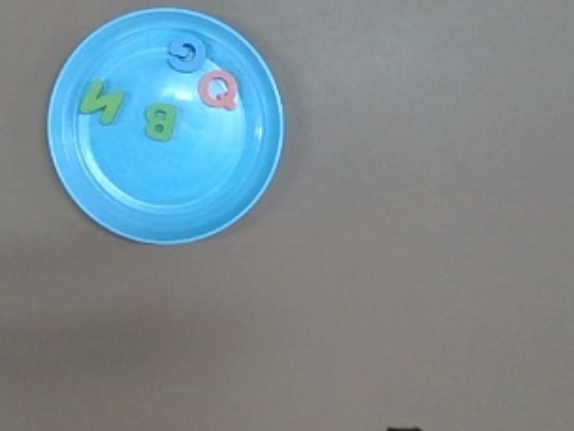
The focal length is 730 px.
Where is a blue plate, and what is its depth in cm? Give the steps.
Location: (123, 177)
Endpoints: (47, 126), (285, 126)
Size in pixels = 285 - 47 = 238 px
Real size ≈ 20.0 cm
Distance = focal length × real size / size in pixels = 730 × 20.0 / 238 = 61.3 cm
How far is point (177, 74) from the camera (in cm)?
63.0
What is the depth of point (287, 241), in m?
0.642
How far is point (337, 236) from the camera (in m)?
0.642
